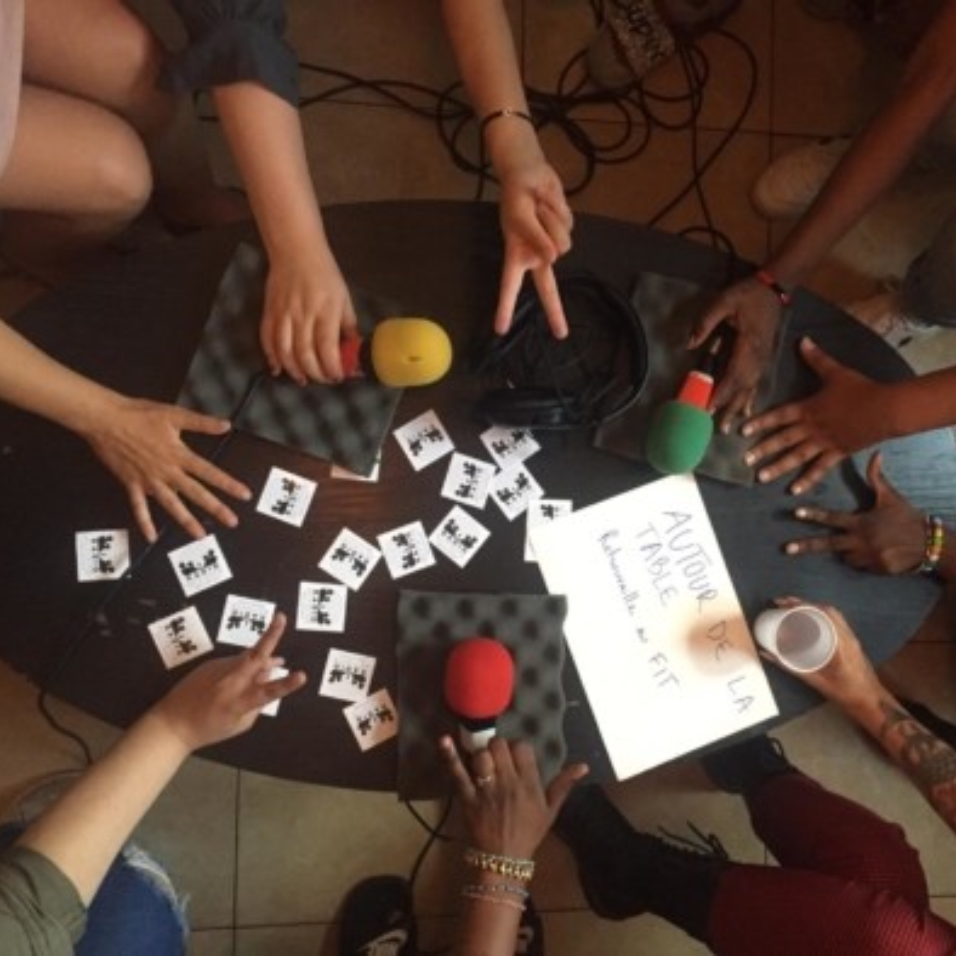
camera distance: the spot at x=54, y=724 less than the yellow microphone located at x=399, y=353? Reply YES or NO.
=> NO.
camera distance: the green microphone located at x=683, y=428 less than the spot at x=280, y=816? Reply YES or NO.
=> YES.
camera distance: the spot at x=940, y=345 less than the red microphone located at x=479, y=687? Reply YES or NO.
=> NO.
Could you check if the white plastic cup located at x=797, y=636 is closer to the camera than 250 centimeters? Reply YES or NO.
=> YES.
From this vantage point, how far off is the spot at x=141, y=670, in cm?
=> 168.1 centimeters.
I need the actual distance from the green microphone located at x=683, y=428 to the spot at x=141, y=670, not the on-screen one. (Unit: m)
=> The distance is about 0.624 meters.
